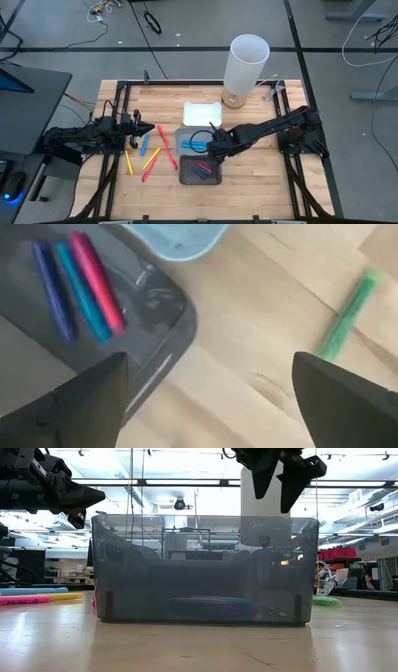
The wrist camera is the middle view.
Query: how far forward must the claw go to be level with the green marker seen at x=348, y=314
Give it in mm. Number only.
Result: 129
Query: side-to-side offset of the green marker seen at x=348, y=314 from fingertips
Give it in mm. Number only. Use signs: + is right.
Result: +119
